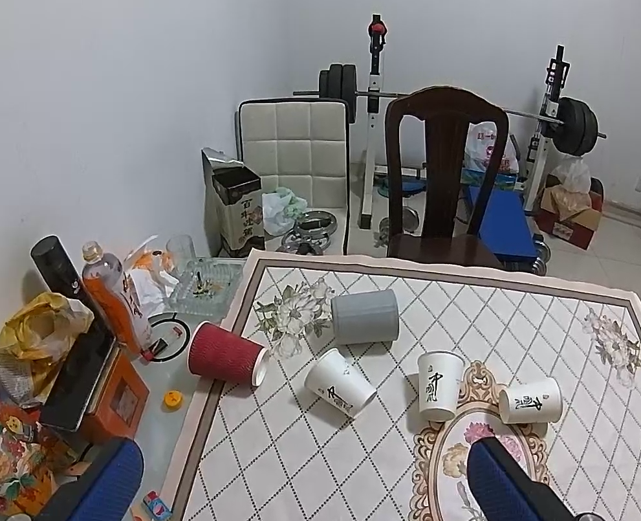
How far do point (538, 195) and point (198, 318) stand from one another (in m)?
2.23

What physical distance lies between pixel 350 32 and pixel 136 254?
1827 millimetres

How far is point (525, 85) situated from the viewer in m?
2.00

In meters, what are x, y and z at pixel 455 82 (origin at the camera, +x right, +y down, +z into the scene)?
(0.783, -1.059, 2.070)

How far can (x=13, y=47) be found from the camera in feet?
1.36

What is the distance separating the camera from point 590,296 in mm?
744

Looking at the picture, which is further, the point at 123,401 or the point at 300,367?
the point at 300,367

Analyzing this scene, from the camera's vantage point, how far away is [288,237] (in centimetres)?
140.2

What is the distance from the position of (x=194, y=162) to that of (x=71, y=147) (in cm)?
53.9

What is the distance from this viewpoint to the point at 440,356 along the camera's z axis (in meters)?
0.56

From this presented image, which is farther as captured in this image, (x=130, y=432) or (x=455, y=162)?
(x=455, y=162)

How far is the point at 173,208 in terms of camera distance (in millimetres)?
1029

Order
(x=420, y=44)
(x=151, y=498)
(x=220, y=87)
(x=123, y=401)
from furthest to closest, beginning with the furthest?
(x=420, y=44), (x=220, y=87), (x=123, y=401), (x=151, y=498)

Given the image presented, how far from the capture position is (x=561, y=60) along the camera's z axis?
65.78 inches

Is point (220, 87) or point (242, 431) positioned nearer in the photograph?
point (242, 431)

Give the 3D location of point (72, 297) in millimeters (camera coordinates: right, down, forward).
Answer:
(-387, 45, 534)

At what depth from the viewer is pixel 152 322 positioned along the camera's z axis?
28.22 inches

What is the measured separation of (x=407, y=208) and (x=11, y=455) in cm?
219.3

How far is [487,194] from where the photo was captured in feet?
4.44

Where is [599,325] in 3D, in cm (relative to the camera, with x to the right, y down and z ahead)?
(58.9, 11.0, 68.1)

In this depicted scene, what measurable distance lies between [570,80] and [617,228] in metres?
1.11

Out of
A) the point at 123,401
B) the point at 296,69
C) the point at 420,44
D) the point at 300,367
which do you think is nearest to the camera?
the point at 123,401

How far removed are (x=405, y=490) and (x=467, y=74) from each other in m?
2.23
